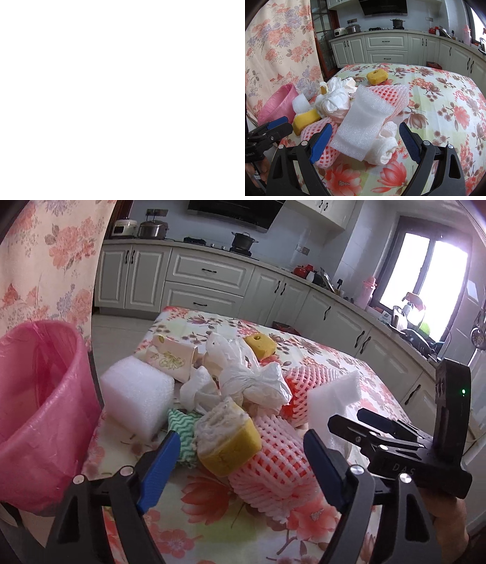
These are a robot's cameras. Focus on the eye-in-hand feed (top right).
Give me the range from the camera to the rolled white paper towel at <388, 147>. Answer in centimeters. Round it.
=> 12 centimeters.
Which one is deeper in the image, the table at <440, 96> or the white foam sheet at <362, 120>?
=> The table is further away.
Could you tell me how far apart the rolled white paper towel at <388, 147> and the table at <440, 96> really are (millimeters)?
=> The distance is about 248 millimeters.
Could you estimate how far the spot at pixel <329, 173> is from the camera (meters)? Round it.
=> Its depth is about 0.13 meters.
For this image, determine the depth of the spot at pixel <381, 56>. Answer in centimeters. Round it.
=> Roughly 154 centimeters from the viewpoint.
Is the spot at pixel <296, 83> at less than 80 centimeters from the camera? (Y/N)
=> Y.
